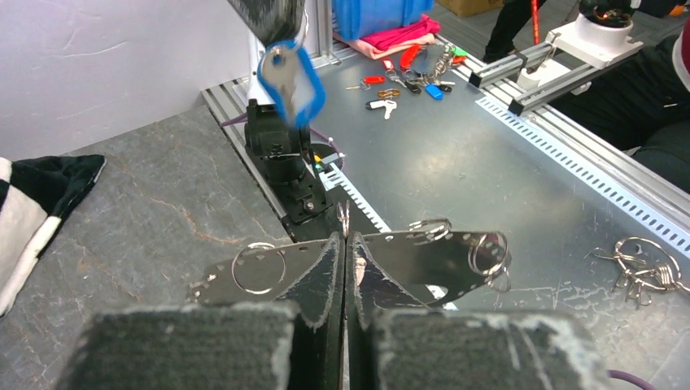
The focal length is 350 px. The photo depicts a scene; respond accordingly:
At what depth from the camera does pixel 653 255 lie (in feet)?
1.66

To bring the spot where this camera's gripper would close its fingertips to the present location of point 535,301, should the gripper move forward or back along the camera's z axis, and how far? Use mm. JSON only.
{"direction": "forward", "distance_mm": 312}

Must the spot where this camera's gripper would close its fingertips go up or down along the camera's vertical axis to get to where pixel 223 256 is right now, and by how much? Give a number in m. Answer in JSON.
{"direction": "down", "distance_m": 0.067}

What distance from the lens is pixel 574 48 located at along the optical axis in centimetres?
78.8

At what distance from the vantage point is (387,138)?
65.2cm

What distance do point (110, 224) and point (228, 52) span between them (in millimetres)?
400

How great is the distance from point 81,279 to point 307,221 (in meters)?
0.32

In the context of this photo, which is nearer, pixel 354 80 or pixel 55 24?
pixel 55 24

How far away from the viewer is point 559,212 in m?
0.55

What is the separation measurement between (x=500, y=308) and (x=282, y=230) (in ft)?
1.05

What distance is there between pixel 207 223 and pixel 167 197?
9.0 cm

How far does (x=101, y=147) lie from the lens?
632 mm

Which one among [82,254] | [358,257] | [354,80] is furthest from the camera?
[354,80]

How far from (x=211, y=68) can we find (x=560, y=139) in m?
0.70

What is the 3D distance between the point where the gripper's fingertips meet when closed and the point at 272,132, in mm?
353

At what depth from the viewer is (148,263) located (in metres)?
0.49

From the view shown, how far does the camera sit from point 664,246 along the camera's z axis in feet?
1.69

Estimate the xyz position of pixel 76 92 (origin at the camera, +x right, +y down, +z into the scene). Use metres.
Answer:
(-0.478, -0.182, 0.609)

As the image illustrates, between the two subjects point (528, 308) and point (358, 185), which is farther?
point (358, 185)

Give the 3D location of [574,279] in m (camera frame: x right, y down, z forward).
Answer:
(0.310, 0.116, 0.482)

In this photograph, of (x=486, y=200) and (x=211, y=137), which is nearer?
(x=486, y=200)

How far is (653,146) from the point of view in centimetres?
68.9

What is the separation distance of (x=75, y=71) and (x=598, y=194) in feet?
2.95

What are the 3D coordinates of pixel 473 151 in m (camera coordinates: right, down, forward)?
(0.222, -0.081, 0.635)

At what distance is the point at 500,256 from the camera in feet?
0.54

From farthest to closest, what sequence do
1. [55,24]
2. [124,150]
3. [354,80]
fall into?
[354,80], [124,150], [55,24]

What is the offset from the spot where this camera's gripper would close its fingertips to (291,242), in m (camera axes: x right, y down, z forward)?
(-0.084, 0.049, 0.368)
